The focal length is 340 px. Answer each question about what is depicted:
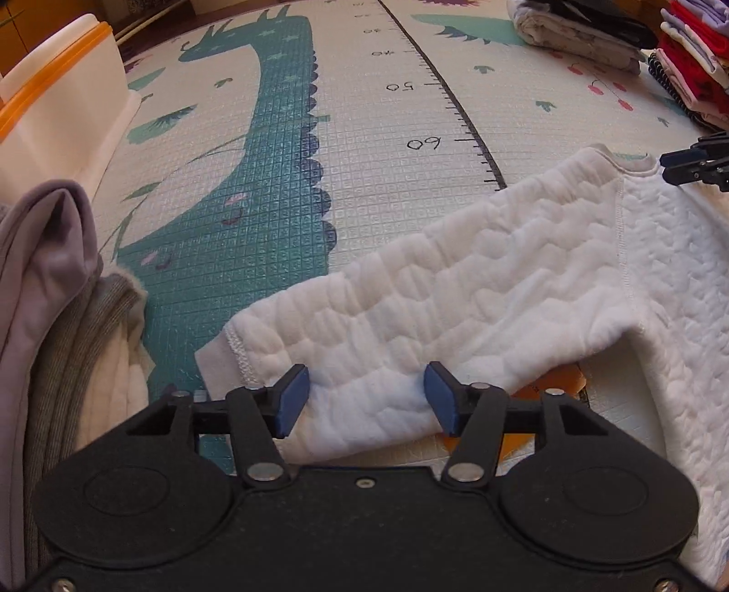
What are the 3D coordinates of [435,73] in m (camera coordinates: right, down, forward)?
(0.072, -0.229, 0.296)

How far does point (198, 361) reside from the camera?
153 millimetres

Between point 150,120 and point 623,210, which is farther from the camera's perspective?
point 150,120

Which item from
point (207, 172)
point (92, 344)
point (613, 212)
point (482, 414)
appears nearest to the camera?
point (482, 414)

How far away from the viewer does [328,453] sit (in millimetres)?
133

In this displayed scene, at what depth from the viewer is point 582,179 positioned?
195mm

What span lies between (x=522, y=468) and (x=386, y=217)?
171 mm

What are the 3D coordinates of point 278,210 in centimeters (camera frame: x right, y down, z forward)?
(-5.8, -5.4, 21.4)

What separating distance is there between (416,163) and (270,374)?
172 millimetres

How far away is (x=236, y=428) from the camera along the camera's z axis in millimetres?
74

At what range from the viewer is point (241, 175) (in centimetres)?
23.4

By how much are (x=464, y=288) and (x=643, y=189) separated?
0.618ft

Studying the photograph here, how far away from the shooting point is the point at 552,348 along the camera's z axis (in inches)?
5.59

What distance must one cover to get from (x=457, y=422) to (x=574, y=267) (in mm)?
125

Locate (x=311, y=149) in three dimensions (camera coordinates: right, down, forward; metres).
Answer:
(-0.043, -0.110, 0.242)

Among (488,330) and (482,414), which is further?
(488,330)

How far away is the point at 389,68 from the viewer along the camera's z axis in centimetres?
30.4

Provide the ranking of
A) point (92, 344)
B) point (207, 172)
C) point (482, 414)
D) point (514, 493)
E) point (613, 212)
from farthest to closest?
point (207, 172)
point (613, 212)
point (92, 344)
point (482, 414)
point (514, 493)

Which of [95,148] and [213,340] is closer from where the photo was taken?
[213,340]

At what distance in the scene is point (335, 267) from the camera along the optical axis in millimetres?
191

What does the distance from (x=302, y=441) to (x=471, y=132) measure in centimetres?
24.9

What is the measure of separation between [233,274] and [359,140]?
5.51 inches

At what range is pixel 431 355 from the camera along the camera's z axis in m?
0.151
